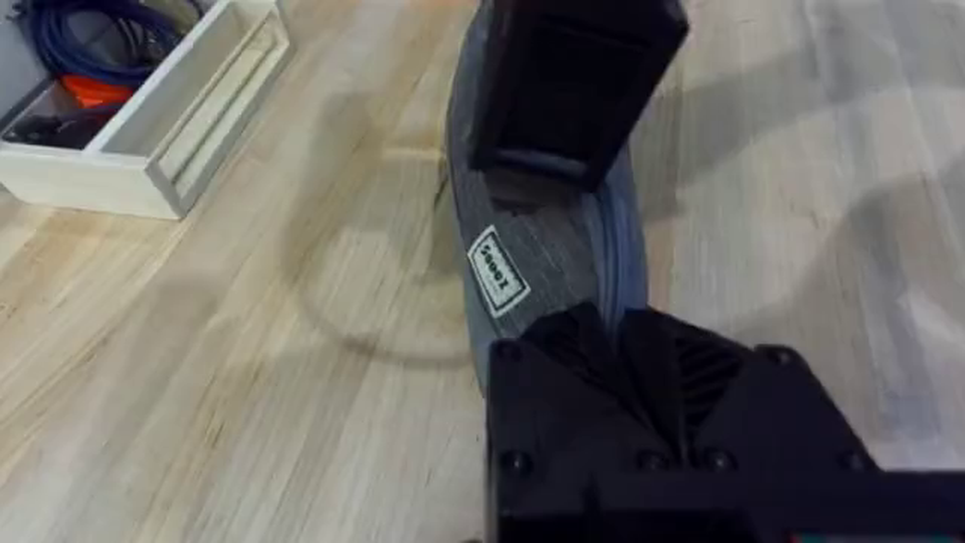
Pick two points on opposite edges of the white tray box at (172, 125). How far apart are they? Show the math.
Actual size ≈ 18.7 cm
Opposite edges: (48, 204), (287, 53)
Apparent size = √((287 − 48)² + (204 − 53)²) = 283 px
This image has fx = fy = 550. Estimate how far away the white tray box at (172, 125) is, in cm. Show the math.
Depth = focal length × actual size ÷ apparent size = 550 × 18.7 ÷ 283 = 36.3 cm
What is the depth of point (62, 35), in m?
0.333
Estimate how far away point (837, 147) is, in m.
0.335
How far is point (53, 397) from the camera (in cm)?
26.1
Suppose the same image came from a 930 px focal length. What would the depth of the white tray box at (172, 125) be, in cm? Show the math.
Depth = focal length × actual size ÷ apparent size = 930 × 18.7 ÷ 283 = 61.5 cm
